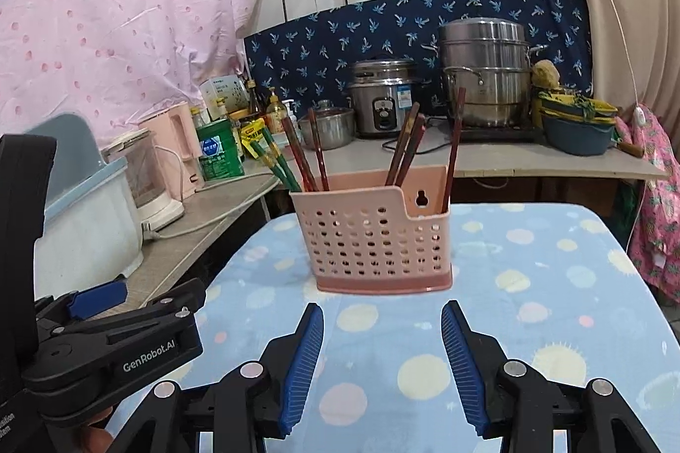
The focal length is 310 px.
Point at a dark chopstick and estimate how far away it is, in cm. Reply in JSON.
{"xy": [461, 91], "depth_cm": 31.3}
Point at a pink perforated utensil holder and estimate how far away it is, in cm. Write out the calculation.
Location: (373, 238)
Endpoints: (304, 239), (448, 227)
Size in pixels = √((448 − 304)² + (239 − 227)²) = 144 px
Real size ≈ 17.6 cm
Depth = focal length × real size ÷ size in pixels = 310 × 17.6 ÷ 144 = 37.9 cm
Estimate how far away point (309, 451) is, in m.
0.218
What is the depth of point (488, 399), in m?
0.068
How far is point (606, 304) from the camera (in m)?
0.298
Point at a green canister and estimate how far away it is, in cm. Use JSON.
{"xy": [219, 160], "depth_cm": 75.5}
